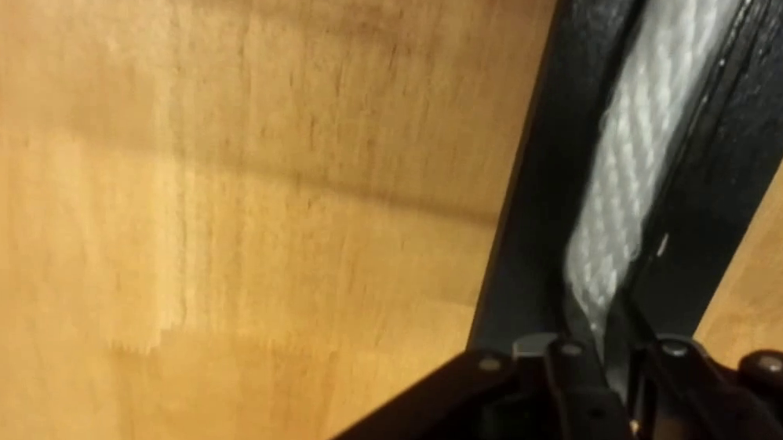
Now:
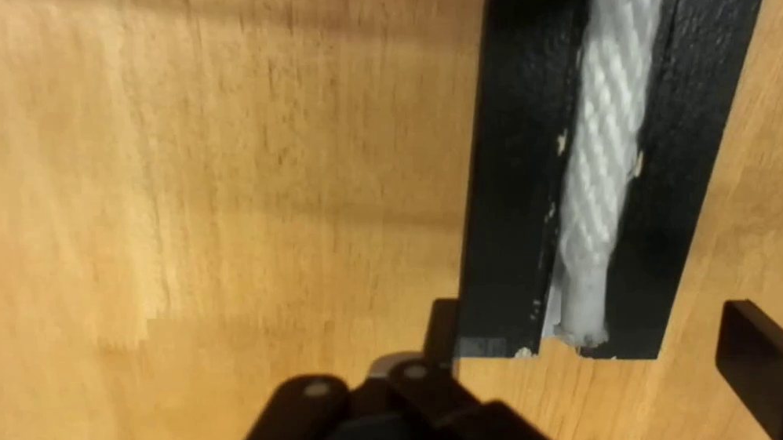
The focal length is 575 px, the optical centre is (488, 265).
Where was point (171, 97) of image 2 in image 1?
[214, 137]
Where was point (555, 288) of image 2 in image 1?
moved
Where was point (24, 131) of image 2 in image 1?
[68, 149]
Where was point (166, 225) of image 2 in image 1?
[192, 249]
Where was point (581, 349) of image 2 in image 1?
moved
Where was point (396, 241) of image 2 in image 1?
[409, 289]
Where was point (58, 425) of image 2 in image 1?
[63, 412]
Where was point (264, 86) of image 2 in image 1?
[305, 138]
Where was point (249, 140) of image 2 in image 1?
[282, 184]
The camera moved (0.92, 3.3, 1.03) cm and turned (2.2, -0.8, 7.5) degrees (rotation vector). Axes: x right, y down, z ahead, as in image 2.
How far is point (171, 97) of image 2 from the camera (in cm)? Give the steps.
Same point in image 1: (214, 137)
Lens distortion: small
Corrected for the turn = (214, 137) rotated by (-2.2, 0.8, -7.5) degrees = (213, 196)
Shift in y = 196 − 97 = 99 px
Pixels from centre = 196 − 265 = -69 px
Depth = (focal length × move down − pixels from centre × move ahead) / shift = (575 × 3.3 − (-69) × 1.03) / 99 = (1897.5 − (-71.07)) / 99 = 1968.57 / 99 = 19.9 cm
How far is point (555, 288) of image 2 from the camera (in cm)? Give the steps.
Same point in image 1: it moved, so can't triangulate
Depth by eye ≈ 17.7 cm
